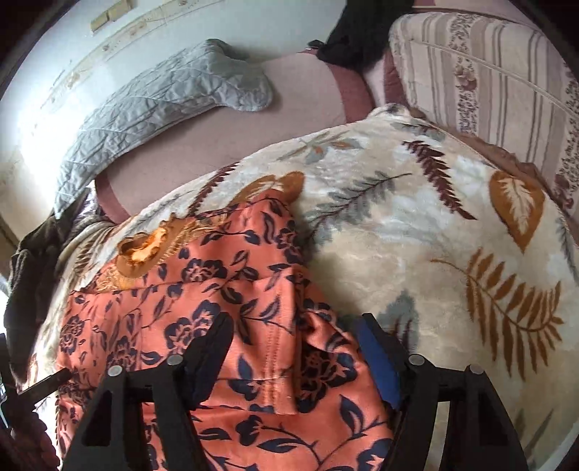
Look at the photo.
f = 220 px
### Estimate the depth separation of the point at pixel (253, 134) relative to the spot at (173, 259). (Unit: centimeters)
18.4 centimetres

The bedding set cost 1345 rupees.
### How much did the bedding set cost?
The bedding set cost 1345 rupees.

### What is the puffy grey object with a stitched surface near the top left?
It is a pillow.

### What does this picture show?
A red floral cloth lies on a bed with a leaf-patterned sheet and pillows, with black gripper fingers in the foreground.

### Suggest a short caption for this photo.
Floral cloth on a leafy bedsheet

